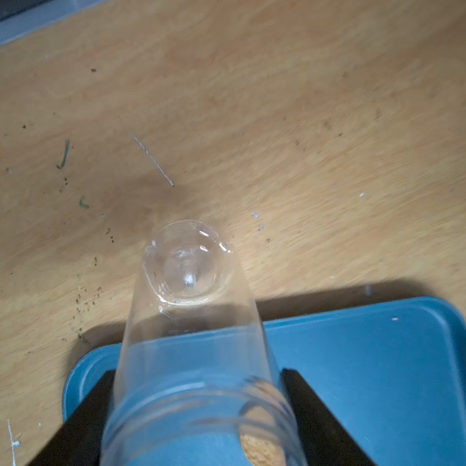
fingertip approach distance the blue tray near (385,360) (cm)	7.7
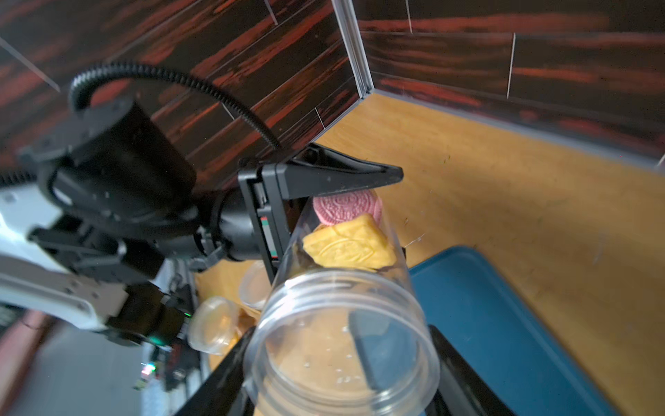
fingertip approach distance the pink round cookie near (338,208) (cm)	5.7
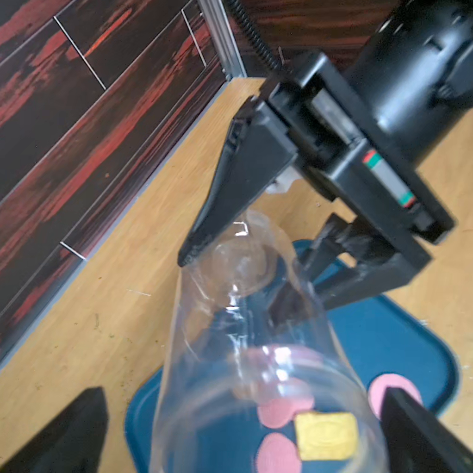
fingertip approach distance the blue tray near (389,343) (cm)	16.5
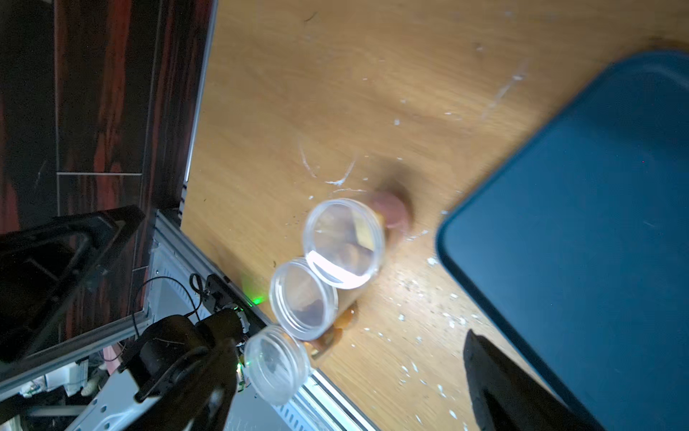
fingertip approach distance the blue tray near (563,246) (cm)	11.5
